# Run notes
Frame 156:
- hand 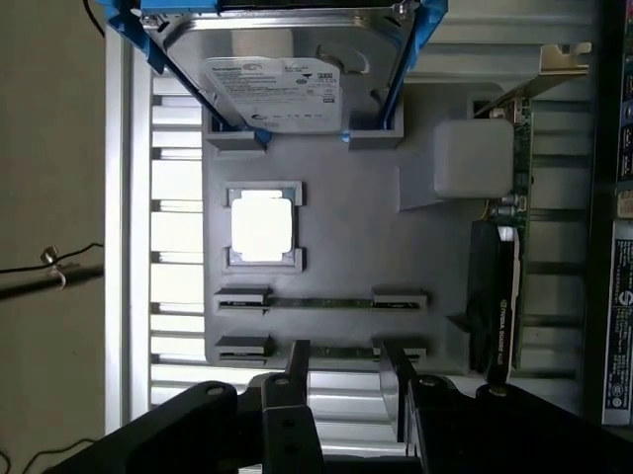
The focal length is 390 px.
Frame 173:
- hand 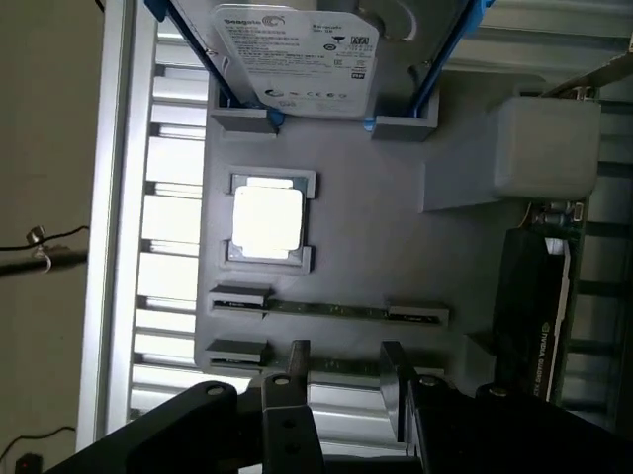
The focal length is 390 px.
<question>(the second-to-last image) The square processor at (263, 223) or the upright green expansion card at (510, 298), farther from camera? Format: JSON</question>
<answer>{"result": "square processor"}</answer>
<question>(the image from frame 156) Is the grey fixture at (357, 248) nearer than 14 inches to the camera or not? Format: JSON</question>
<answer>{"result": true}</answer>
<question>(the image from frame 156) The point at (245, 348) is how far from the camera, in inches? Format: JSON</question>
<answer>{"result_in": 10.5}</answer>
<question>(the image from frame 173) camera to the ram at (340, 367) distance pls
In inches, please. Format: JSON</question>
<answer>{"result_in": 9.8}</answer>
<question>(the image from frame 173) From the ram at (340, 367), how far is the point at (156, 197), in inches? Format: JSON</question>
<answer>{"result_in": 6.6}</answer>
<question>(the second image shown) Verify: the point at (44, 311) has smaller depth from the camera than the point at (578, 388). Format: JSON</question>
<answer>{"result": false}</answer>
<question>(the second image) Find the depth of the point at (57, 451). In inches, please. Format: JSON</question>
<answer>{"result_in": 48.5}</answer>
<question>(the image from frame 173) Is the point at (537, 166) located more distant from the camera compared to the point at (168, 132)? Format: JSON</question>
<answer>{"result": false}</answer>
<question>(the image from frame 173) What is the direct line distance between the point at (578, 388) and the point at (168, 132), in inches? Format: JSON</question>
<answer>{"result_in": 12.8}</answer>
